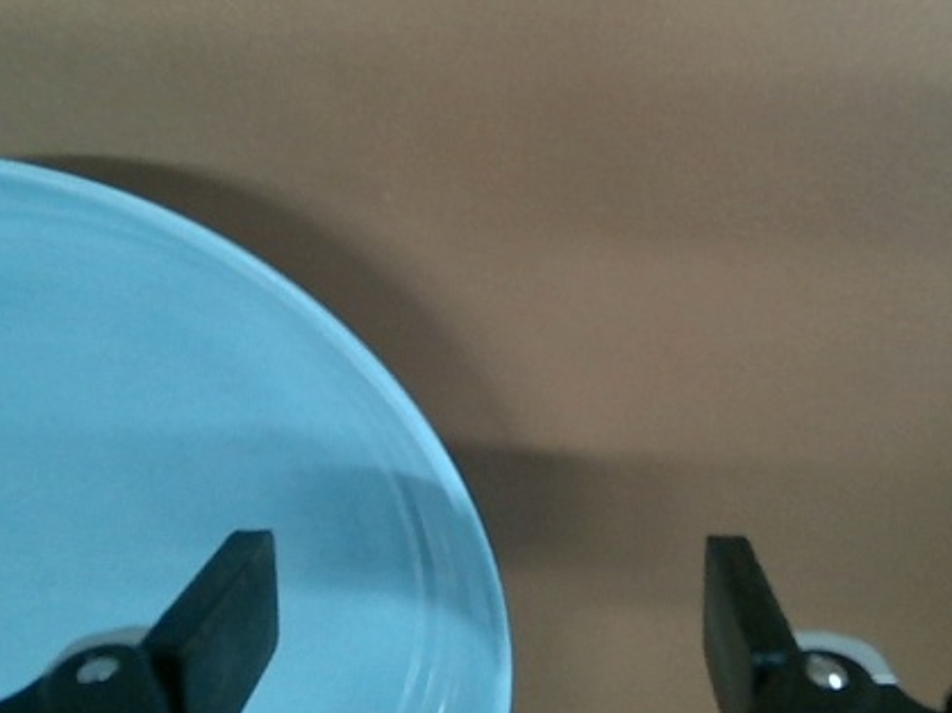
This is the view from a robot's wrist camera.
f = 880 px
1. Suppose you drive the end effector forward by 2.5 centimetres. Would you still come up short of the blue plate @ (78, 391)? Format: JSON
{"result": false}
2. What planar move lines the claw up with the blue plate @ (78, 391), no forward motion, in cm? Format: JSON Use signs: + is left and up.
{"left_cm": 8, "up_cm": 3}
